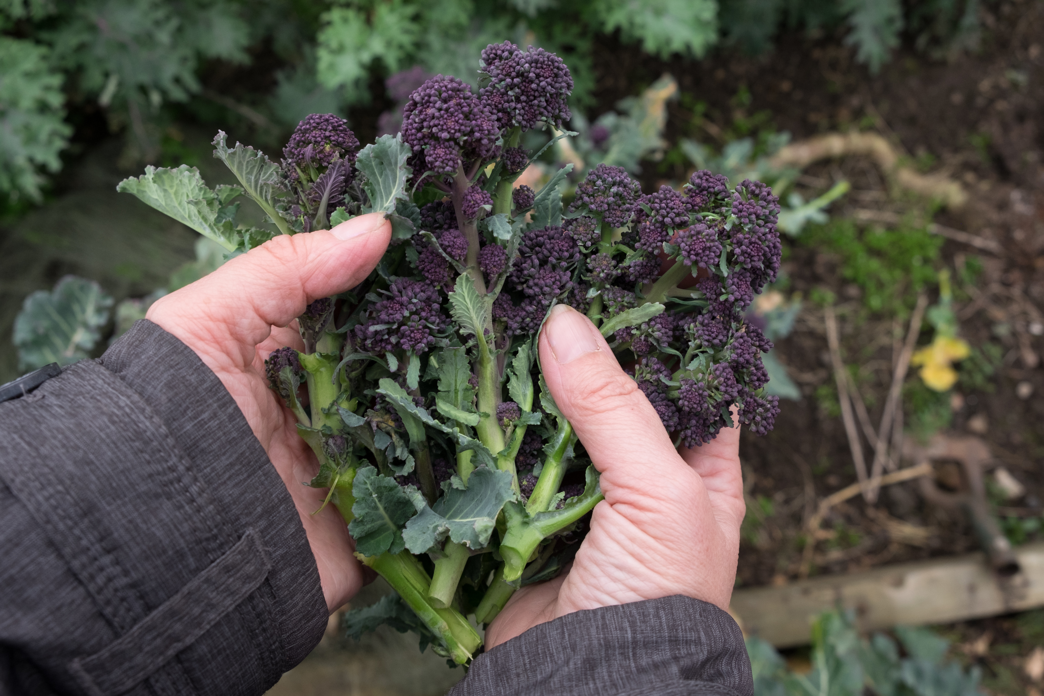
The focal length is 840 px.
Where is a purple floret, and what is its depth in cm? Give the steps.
Location: (448, 124)
Edges: (413, 92), (486, 157)
Apparent size = sqrt((486 - 413)**2 + (157 - 92)**2) = 98 px
Actual size ~ 3.4 cm
Distance = focal length * actual size / apparent size = 840 * 3.4 / 98 = 29.1 cm
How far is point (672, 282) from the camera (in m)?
0.33
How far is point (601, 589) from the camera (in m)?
0.30
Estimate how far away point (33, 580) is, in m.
0.25
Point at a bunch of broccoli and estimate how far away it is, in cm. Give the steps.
Location: (476, 324)
Edges: (366, 626), (570, 78)
Apparent size = sqrt((570 - 366)**2 + (626 - 78)**2) = 585 px
Actual size ~ 21.7 cm
Distance = focal length * actual size / apparent size = 840 * 21.7 / 585 = 31.2 cm
